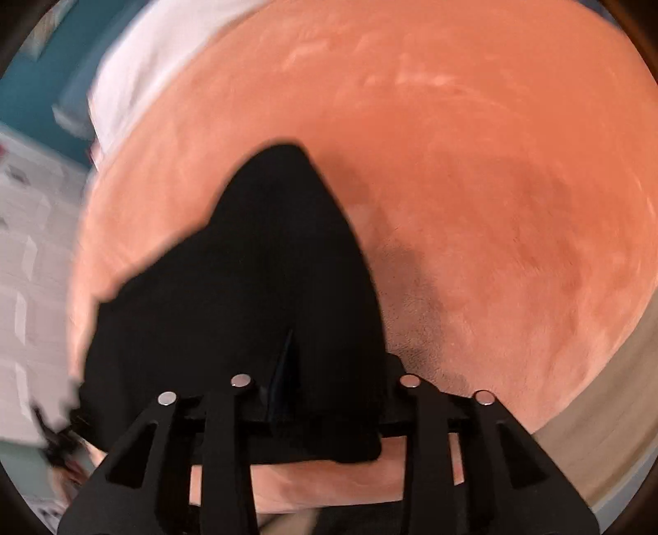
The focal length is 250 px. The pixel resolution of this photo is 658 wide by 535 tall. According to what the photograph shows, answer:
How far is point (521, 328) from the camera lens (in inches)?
3.91

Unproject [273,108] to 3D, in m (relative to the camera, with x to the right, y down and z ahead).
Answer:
(-0.056, -0.170, 0.226)

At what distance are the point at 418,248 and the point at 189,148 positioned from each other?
13.23 inches

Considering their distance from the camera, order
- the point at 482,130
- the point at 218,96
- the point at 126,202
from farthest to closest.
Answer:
the point at 126,202 → the point at 218,96 → the point at 482,130

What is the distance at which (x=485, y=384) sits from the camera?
101 millimetres

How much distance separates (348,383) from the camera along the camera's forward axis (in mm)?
79

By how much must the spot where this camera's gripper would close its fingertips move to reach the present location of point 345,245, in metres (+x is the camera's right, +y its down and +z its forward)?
(0.007, -0.047, -0.019)

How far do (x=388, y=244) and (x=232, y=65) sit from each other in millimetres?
485

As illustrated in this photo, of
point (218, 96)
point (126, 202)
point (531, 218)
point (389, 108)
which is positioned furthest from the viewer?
point (126, 202)

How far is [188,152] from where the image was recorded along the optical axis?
0.292 meters

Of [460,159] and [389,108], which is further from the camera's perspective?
[389,108]

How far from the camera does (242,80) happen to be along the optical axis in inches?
11.43

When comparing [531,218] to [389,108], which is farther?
[389,108]

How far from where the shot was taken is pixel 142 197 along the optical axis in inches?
13.69

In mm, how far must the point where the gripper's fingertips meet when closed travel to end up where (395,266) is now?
53

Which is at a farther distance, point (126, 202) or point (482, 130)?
point (126, 202)

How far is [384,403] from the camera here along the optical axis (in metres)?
0.072

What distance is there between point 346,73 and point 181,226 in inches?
9.30

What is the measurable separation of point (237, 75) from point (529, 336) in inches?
19.13

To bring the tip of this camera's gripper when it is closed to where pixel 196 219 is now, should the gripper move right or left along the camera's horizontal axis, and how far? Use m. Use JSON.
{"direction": "left", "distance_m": 0.135}

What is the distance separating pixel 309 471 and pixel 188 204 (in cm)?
27.8

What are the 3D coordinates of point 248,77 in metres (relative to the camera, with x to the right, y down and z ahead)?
(-0.117, -0.288, 0.286)

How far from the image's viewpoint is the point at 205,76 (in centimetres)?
40.9

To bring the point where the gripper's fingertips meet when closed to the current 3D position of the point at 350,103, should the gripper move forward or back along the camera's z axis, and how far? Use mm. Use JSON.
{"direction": "forward", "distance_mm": 52}

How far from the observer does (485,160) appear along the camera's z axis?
4.94 inches

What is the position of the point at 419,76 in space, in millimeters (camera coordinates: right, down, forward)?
(80, -166, 161)

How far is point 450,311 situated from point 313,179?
10.1 cm
